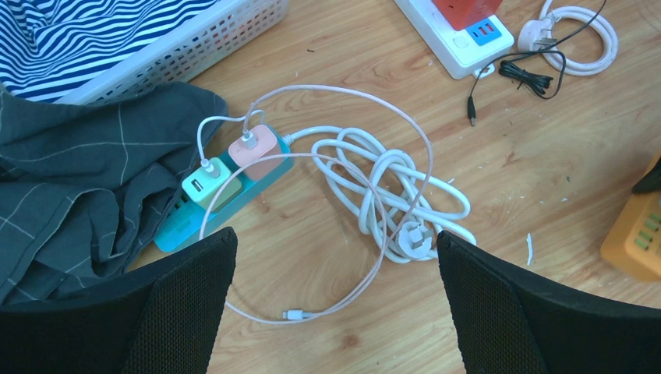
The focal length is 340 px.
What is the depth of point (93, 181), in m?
0.34
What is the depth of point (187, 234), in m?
0.32
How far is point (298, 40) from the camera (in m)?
0.42
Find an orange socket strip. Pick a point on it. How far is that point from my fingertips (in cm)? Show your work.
Where the fingertips would meet: at (334, 232), depth ≈ 14.9 cm
Orange socket strip: at (632, 245), depth ≈ 30.9 cm
Ahead = object depth − fingertip depth = 30.9 − 14.9 = 16.0 cm
Right of the fingertips ≈ 27.6 cm
Down from the fingertips ≈ 3.2 cm
Total distance = √(ahead² + right² + down²) = √(16.0² + 27.6² + 3.2²) = 32.1 cm
